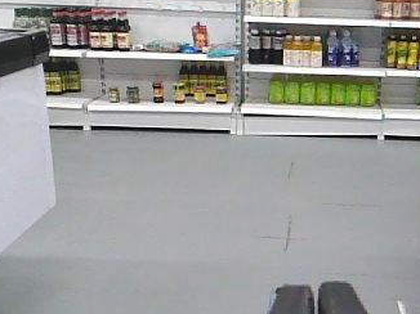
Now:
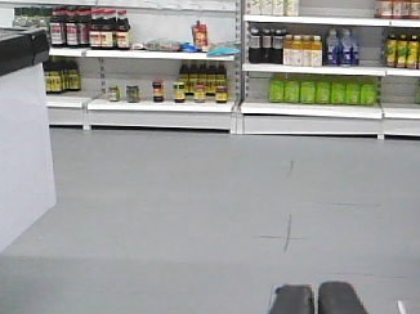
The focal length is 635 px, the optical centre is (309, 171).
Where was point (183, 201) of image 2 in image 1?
[183, 202]
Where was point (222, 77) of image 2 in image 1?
[222, 78]
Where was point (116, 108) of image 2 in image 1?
[116, 109]
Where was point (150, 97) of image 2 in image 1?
[150, 97]
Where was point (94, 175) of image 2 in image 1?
[94, 176]
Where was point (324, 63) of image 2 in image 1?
[324, 64]
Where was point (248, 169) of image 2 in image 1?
[248, 169]
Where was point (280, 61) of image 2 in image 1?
[280, 61]
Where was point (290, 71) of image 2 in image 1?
[290, 72]
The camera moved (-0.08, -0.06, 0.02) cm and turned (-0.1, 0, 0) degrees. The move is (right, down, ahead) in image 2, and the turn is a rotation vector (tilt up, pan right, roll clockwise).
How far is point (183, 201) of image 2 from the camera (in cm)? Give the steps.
Same point in image 1: (183, 202)
Lens distortion: small
Without the rotation = (183, 202) rotated by (0.1, 0, 0) degrees = (183, 201)
Shift in x = 183 - 183 = 0 px, too small to triangulate
Depth by eye ≈ 288.1 cm
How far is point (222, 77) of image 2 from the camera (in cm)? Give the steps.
Same point in image 1: (222, 78)
Lens distortion: small
Without the rotation = (222, 78) rotated by (0.1, 0, 0) degrees = (222, 77)
Shift in x = 222 - 222 = 0 px, too small to triangulate
Depth by eye ≈ 414.2 cm
